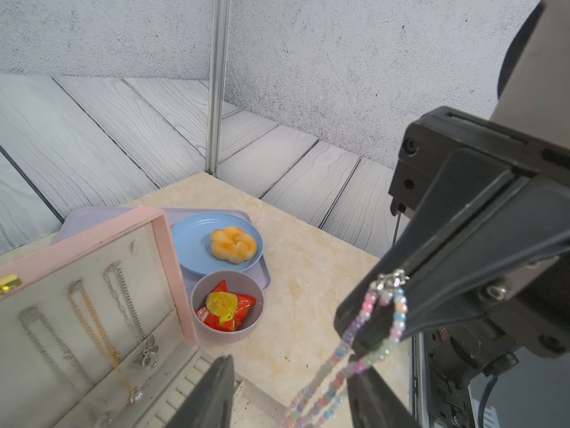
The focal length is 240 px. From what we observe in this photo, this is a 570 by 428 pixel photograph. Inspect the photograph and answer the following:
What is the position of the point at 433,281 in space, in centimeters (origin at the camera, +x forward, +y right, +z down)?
(7.1, 4.5, 1.9)

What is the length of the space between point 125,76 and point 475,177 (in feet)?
2.10

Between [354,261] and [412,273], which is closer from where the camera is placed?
[412,273]

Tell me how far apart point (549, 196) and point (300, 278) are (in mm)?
472

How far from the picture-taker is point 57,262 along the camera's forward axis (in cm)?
14.4

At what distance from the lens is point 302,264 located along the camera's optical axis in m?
0.56

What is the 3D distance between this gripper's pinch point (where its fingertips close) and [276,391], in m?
0.30

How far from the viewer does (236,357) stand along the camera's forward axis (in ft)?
1.17

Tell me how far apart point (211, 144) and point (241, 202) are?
21.4 centimetres

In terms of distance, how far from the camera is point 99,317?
0.588 ft

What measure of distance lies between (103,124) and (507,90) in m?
0.61

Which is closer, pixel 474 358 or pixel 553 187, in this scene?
pixel 553 187

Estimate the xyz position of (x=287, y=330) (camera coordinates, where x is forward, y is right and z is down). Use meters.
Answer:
(0.414, 0.004, 0.194)

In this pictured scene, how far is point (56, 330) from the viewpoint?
154 millimetres

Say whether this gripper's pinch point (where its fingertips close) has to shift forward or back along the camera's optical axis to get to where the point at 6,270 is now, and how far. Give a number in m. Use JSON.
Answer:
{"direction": "forward", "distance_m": 0.039}

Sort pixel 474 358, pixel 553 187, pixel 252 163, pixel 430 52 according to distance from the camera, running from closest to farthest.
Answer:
pixel 553 187, pixel 474 358, pixel 430 52, pixel 252 163

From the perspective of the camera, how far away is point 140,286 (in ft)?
0.68

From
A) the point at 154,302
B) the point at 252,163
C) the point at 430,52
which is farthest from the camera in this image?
the point at 252,163

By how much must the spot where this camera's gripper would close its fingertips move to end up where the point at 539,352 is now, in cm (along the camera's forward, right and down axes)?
(0.6, 10.8, 0.0)

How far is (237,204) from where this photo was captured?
0.69 meters

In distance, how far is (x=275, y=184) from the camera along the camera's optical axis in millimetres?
775

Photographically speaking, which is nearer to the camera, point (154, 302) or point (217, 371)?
point (217, 371)

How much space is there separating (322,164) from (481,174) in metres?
0.63

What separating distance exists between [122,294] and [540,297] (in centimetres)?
25.6

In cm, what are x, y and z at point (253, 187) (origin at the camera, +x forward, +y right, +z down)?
(80.9, -10.7, -8.2)

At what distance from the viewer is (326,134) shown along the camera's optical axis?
666 mm

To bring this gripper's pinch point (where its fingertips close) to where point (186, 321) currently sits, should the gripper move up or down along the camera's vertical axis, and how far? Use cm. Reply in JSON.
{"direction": "down", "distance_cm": 5.8}
